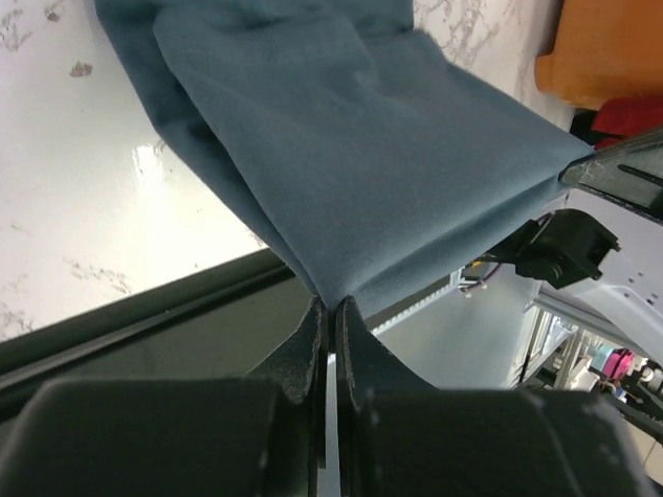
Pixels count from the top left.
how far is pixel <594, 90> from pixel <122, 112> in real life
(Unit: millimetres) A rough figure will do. 499
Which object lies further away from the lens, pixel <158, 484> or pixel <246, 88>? pixel <246, 88>
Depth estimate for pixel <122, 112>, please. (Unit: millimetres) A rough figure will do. 232
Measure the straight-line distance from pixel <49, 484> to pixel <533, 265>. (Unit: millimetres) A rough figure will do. 523
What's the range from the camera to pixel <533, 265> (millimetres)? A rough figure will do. 483
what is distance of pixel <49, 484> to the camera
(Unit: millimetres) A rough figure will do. 29
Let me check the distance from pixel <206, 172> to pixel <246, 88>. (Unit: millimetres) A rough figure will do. 51
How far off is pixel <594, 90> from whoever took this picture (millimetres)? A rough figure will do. 470
